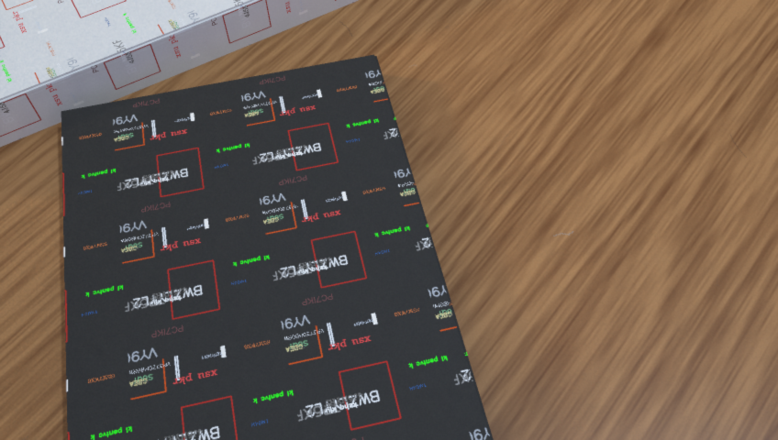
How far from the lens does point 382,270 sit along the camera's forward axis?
0.298 meters

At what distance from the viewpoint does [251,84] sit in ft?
1.139

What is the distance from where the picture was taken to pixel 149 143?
0.331 m

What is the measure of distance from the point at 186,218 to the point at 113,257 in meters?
0.031

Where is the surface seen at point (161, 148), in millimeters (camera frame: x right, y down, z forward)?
(-93, -29, 329)

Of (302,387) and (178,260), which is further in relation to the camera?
(178,260)

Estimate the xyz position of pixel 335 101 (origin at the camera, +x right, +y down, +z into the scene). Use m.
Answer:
(-0.023, -0.051, 0.342)

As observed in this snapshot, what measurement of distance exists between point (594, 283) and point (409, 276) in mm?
72

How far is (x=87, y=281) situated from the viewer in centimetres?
29.7

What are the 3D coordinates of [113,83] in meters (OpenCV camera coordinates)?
(-0.121, -0.060, 0.353)

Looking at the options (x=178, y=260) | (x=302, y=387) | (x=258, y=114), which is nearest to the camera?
(x=302, y=387)

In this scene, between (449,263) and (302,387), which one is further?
(449,263)

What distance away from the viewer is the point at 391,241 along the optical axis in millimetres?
305

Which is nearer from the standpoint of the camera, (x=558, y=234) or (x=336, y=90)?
(x=558, y=234)

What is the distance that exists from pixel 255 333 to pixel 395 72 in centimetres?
14.4

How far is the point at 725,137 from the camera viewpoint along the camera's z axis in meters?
0.345

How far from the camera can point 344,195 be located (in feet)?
1.037

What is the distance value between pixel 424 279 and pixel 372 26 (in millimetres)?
145

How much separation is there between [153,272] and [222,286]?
0.027 metres

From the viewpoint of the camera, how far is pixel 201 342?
28.4 cm

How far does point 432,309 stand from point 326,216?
0.056 m

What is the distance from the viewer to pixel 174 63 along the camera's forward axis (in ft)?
1.188

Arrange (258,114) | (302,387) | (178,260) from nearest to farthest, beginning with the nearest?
(302,387)
(178,260)
(258,114)
